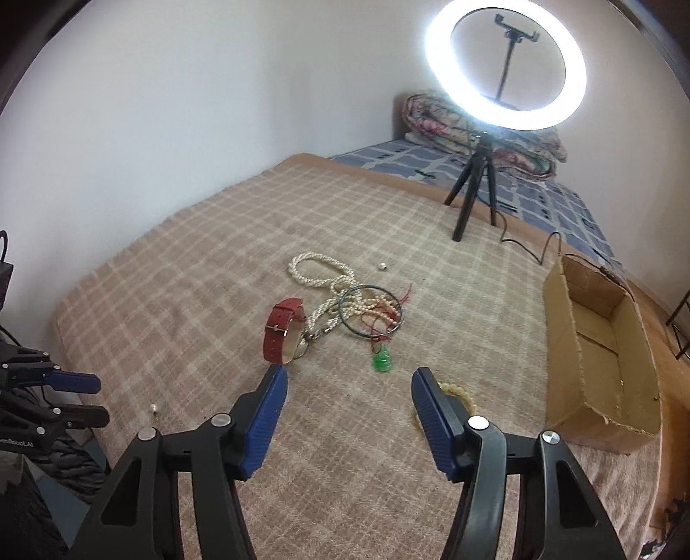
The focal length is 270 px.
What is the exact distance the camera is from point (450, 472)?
0.204 ft

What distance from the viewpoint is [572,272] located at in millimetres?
295

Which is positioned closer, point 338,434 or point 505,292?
point 338,434

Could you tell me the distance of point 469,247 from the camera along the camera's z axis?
39.4cm

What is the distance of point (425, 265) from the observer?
1.152ft

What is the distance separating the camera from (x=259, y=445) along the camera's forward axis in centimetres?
7.3

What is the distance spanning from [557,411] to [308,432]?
23.0 centimetres

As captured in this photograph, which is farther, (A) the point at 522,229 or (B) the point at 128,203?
(A) the point at 522,229

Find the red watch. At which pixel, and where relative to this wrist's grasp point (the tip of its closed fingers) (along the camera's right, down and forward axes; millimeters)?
(283, 331), offset (-53, -11, 80)

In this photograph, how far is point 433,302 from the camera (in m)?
0.302

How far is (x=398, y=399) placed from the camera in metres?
0.217

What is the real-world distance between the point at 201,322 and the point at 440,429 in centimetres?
27.6

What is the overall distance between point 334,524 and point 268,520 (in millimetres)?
49

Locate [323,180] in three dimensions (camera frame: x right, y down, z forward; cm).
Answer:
(-5.4, -26.9, 55.7)

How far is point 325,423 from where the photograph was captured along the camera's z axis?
0.201m

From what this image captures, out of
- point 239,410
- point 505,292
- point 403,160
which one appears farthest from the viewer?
point 403,160

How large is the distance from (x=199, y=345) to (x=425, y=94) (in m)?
1.204

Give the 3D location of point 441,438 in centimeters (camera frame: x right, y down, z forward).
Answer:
(3.0, 4.5, 7.4)
